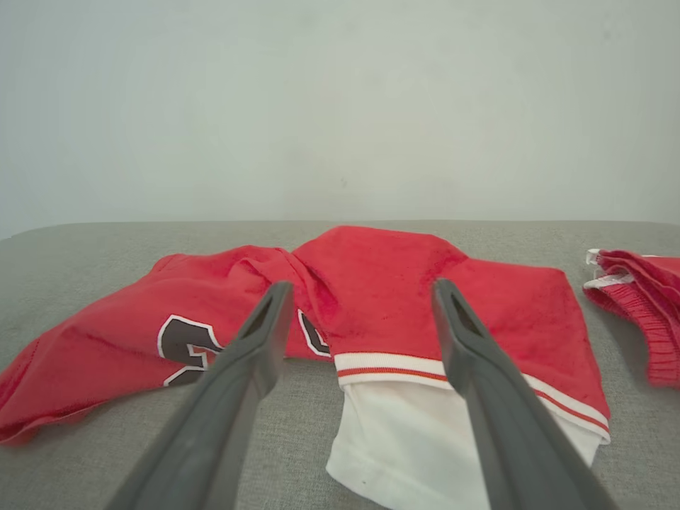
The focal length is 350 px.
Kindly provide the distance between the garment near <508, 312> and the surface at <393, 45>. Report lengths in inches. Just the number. 18.3
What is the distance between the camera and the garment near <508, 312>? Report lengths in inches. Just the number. 8.2
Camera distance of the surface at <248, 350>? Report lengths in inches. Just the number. 3.4
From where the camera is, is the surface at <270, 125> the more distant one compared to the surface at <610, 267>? Yep
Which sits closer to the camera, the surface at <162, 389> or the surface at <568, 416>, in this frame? surface at <568, 416>
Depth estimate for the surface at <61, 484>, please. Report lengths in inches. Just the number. 7.9
